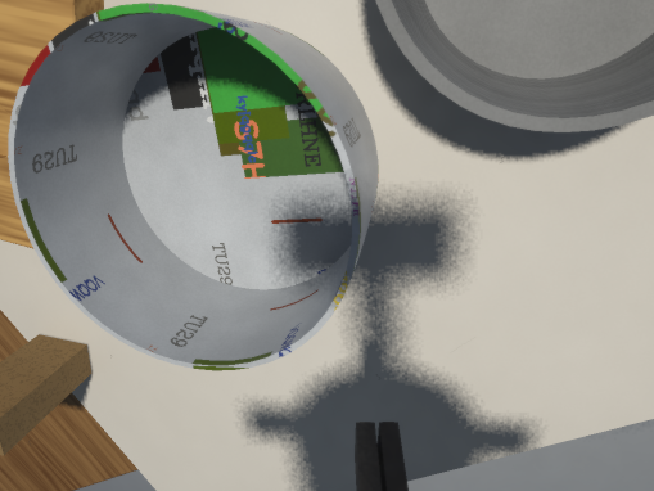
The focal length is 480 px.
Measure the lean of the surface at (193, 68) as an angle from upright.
~90 degrees
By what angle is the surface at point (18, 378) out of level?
~90 degrees
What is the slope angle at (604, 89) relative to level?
~79 degrees
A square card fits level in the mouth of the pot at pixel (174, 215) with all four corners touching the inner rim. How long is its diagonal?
~0.099 meters
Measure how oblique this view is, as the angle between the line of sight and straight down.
~26 degrees
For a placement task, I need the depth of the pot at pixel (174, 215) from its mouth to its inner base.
~0.050 meters
